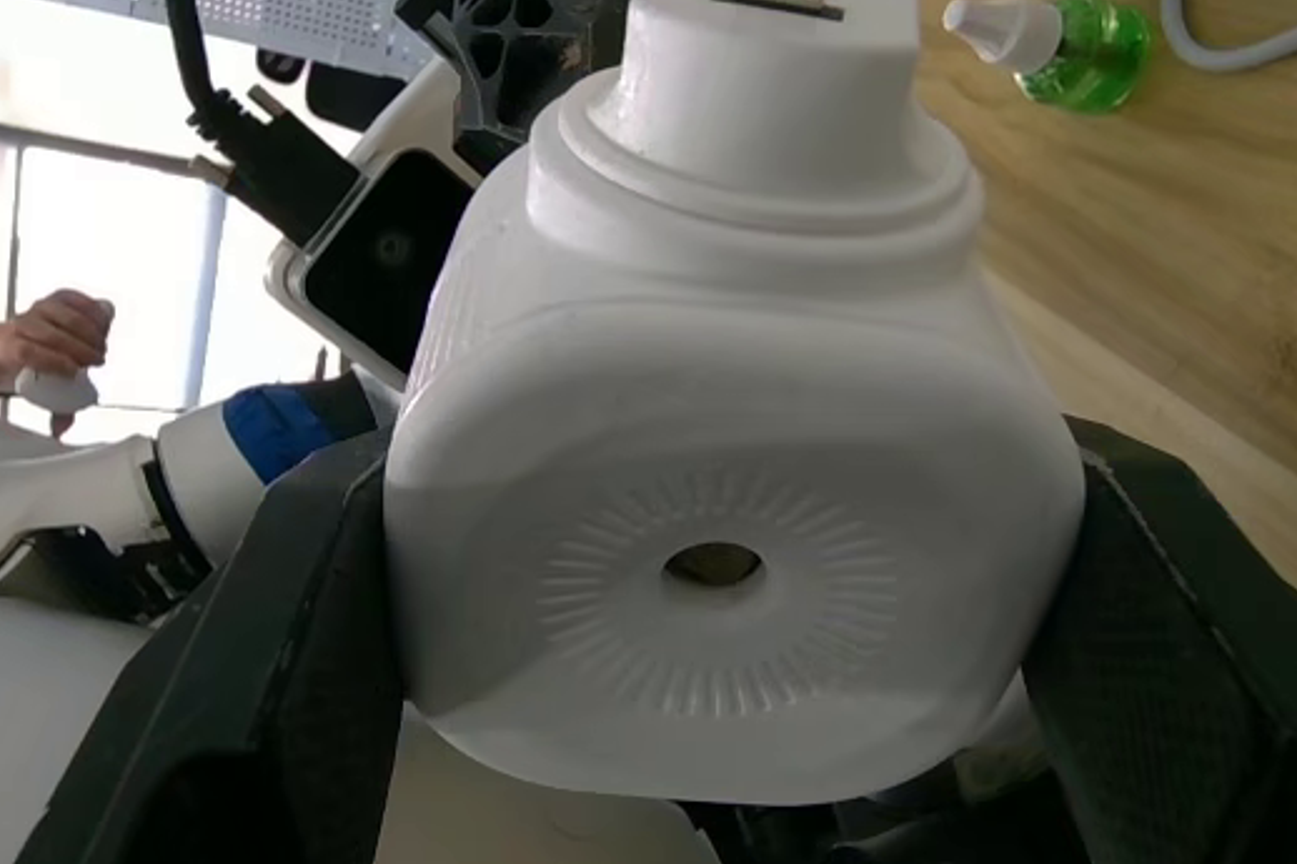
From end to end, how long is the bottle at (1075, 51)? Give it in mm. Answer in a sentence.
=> End to end, the bottle at (1075, 51) spans about 66 millimetres.
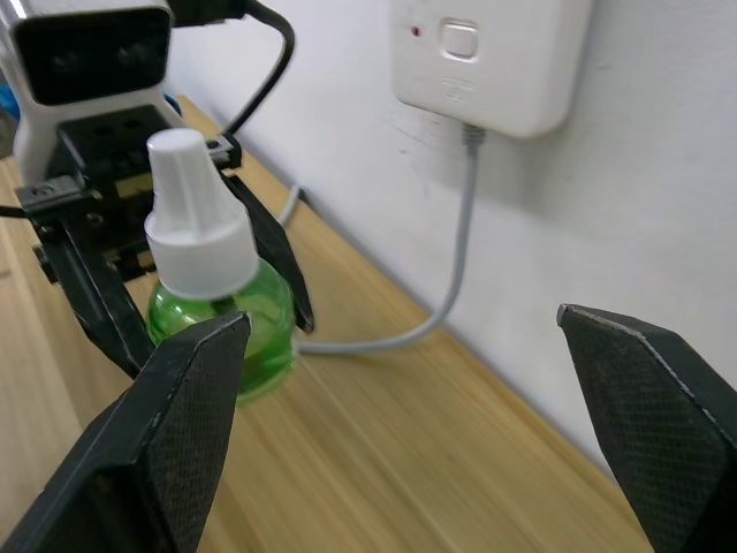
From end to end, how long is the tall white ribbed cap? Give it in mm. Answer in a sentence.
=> End to end, the tall white ribbed cap spans about 45 millimetres.
